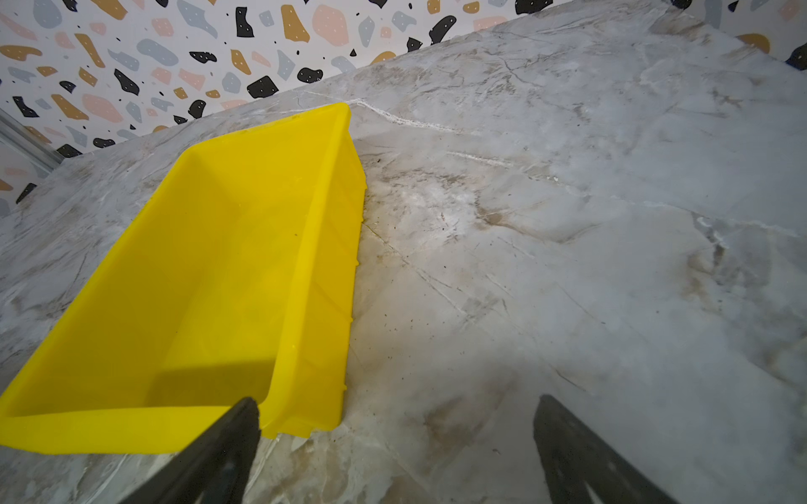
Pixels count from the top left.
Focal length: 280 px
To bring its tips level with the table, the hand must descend 0.08 meters.
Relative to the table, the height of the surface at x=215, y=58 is 0.07 meters.
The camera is 0.18 meters above the table.
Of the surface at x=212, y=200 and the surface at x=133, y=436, the surface at x=212, y=200 is lower.
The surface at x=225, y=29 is 0.10 meters above the table.
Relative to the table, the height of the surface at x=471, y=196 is 0.00 meters.
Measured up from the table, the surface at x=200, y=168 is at 0.06 meters.
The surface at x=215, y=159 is 0.06 meters above the table.
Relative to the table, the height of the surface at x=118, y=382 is 0.03 meters.
